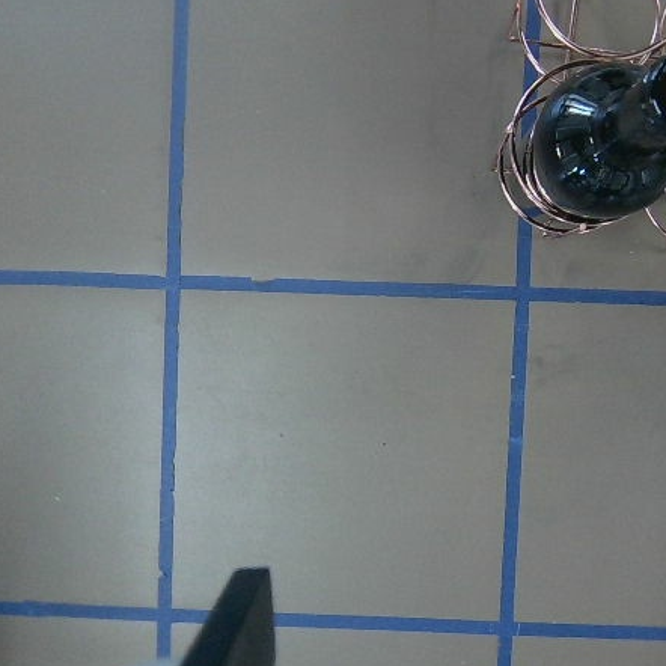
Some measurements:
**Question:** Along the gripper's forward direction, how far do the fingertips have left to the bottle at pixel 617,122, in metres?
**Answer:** Around 0.135 m forward.

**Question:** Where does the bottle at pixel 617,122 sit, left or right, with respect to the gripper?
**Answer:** Easy: right.

